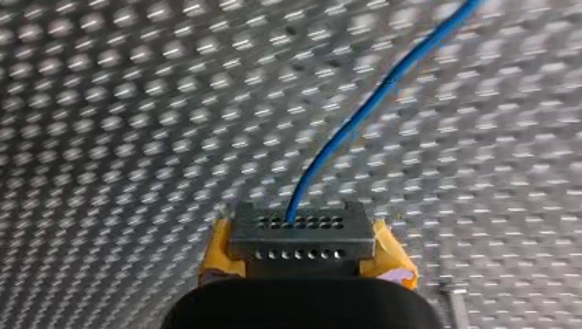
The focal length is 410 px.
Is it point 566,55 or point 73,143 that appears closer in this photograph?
point 566,55

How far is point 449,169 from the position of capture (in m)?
0.243

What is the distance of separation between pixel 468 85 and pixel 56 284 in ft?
1.205

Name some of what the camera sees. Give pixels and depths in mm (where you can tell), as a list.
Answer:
- blue cable (357, 124)
- counter (103, 137): 264 mm

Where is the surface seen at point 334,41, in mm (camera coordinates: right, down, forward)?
(21, -68, 209)

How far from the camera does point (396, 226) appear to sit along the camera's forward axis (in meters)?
0.274

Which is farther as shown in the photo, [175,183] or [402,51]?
[175,183]

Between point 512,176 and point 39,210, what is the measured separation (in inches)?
12.98

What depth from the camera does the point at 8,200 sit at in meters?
0.314

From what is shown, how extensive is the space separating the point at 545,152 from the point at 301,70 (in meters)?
0.141

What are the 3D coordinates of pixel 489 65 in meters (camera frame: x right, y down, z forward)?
(0.097, -0.055, 0.205)

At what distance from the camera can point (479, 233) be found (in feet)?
0.878

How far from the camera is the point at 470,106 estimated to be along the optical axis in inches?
8.62

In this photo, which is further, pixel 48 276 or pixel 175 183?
pixel 48 276

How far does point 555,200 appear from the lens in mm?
245

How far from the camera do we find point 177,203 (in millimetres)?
290

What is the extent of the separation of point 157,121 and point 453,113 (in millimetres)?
171

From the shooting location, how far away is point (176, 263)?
13.01 inches
